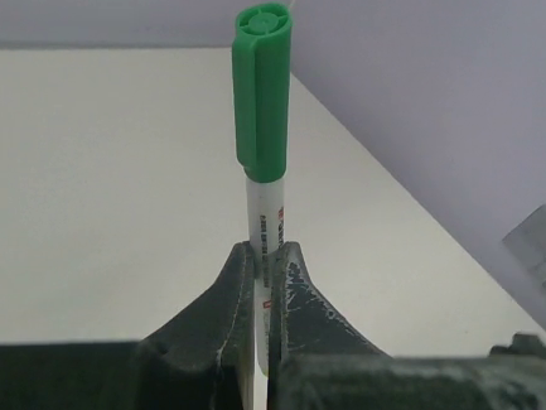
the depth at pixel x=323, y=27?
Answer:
about 79.7 centimetres
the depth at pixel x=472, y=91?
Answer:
about 66.5 centimetres
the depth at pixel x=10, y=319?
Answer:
about 34.7 centimetres
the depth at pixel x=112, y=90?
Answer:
about 56.2 centimetres
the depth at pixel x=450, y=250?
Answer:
about 66.9 centimetres
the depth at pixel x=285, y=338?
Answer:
about 8.2 centimetres
